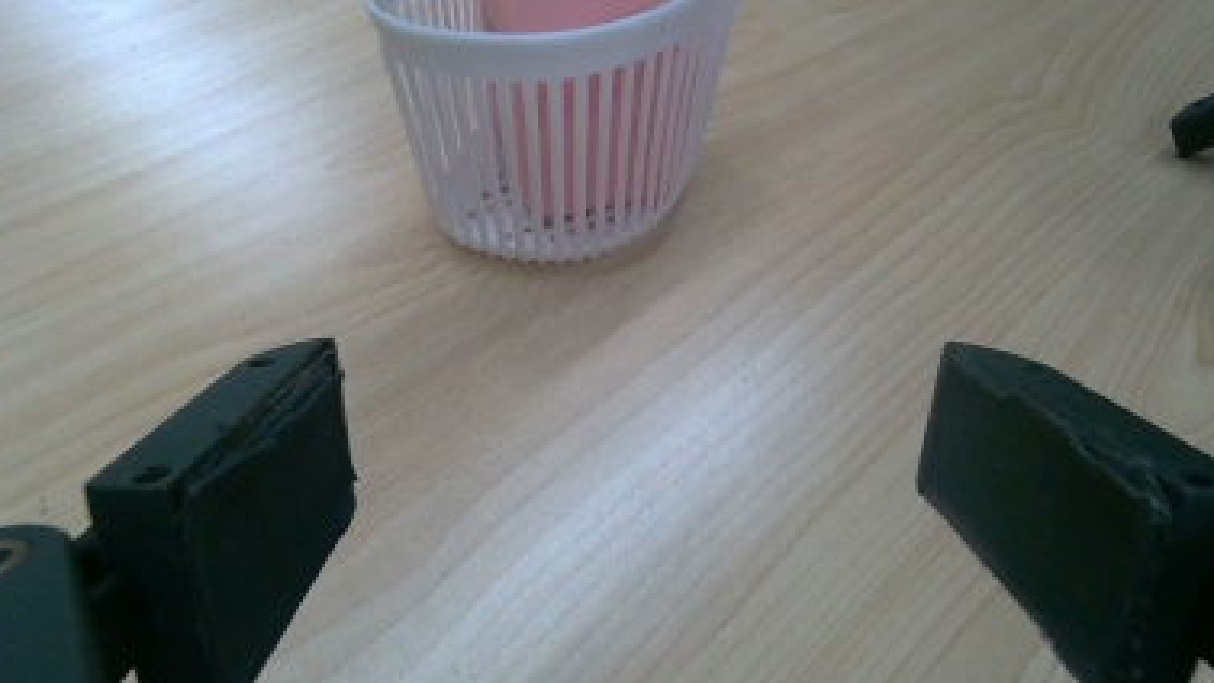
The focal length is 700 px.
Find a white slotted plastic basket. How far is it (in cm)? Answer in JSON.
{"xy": [552, 117], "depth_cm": 20.3}
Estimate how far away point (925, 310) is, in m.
0.262
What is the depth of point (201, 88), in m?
0.318
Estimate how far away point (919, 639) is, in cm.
19.5
